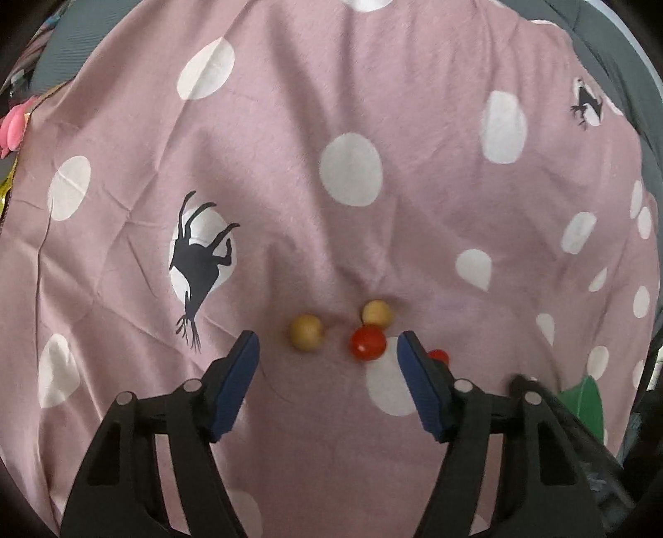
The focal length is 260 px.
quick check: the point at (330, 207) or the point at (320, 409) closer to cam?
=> point at (320, 409)
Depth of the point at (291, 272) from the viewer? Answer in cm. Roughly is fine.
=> 19
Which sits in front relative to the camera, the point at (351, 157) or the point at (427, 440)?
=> point at (427, 440)
